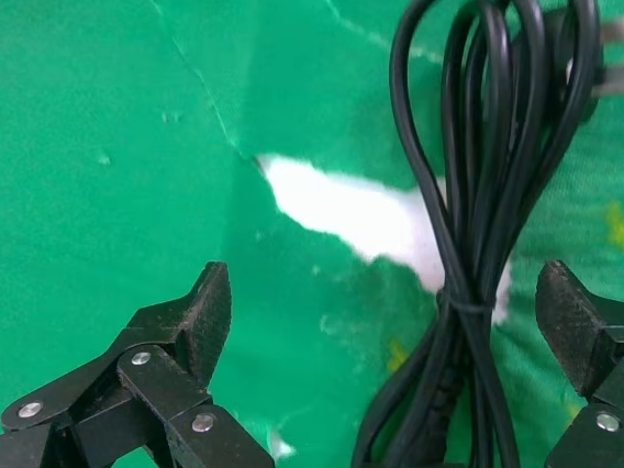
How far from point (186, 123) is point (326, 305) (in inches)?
3.90

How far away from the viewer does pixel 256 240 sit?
8.11 inches

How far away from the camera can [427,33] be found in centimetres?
17.8

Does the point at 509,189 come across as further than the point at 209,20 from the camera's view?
No

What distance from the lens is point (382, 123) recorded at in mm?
185

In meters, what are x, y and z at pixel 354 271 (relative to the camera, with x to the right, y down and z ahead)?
(0.017, 0.015, 0.193)

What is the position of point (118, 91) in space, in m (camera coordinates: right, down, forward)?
(-0.086, -0.063, 0.224)

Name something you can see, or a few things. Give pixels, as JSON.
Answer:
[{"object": "power cord", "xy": [488, 179]}]

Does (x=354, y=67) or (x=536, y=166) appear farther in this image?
(x=354, y=67)

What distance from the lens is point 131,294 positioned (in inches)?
8.95

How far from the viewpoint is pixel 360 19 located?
0.610ft

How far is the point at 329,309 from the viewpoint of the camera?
0.197 metres

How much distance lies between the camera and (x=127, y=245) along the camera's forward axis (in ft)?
0.743

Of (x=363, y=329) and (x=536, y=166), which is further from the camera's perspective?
(x=363, y=329)

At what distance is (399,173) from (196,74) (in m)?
0.098

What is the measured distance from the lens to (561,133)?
13.4 centimetres

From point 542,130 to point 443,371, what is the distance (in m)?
0.086

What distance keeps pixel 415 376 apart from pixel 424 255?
0.150 feet
